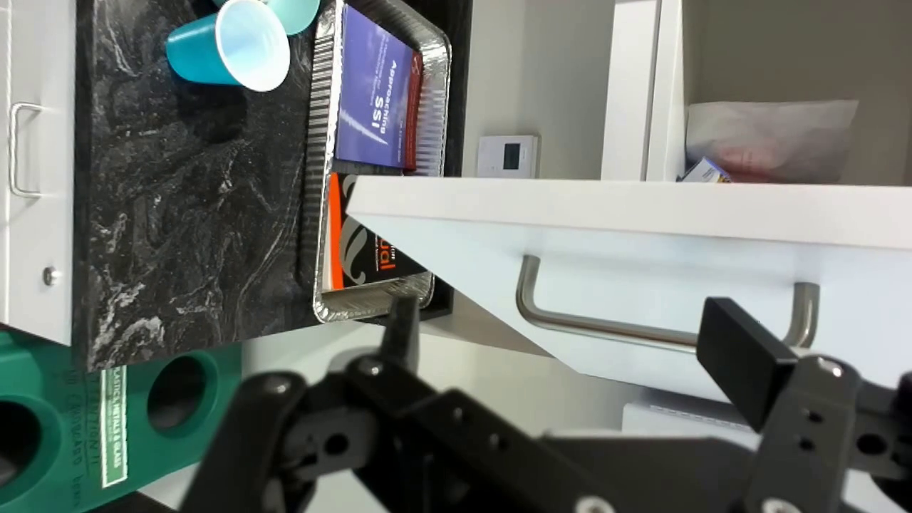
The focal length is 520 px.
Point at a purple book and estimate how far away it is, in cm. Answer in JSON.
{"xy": [381, 65], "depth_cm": 89.2}
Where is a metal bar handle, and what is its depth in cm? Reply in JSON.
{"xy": [666, 339], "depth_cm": 19.8}
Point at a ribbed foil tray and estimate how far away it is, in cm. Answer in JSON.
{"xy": [362, 301], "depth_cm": 87.7}
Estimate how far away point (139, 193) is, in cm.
61.5
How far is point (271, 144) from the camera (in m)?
0.775
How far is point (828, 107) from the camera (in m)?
0.606
